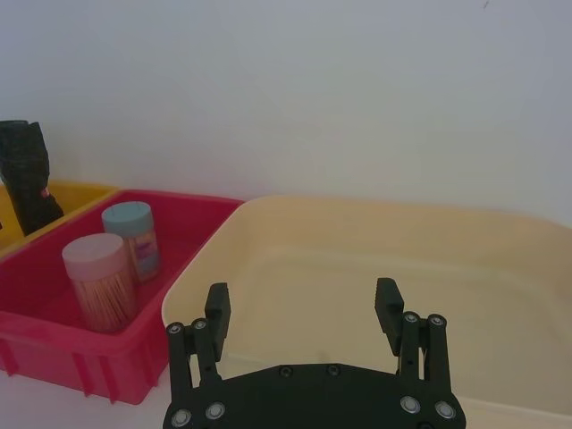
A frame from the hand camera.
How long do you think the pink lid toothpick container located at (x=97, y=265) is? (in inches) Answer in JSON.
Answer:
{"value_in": 3.6}
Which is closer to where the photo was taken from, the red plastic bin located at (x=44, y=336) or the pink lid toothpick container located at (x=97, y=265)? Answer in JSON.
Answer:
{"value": "red plastic bin"}
